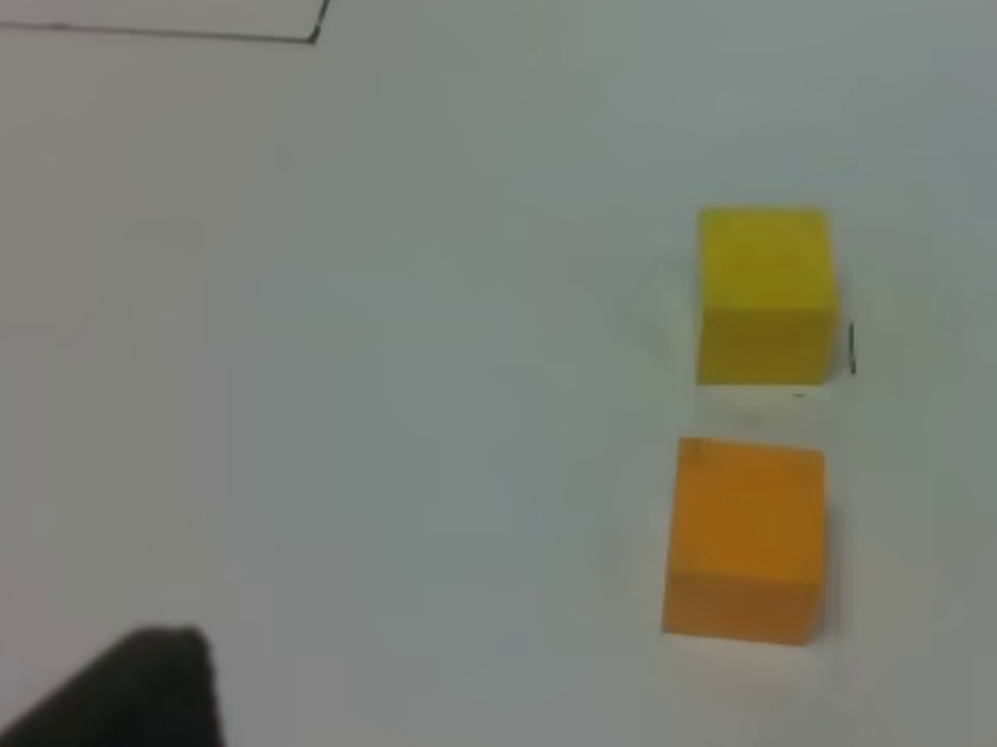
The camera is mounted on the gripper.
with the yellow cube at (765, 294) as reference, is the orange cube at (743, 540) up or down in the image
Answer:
down
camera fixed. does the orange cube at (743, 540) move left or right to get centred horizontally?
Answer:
left
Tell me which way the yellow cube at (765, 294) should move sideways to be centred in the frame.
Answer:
left
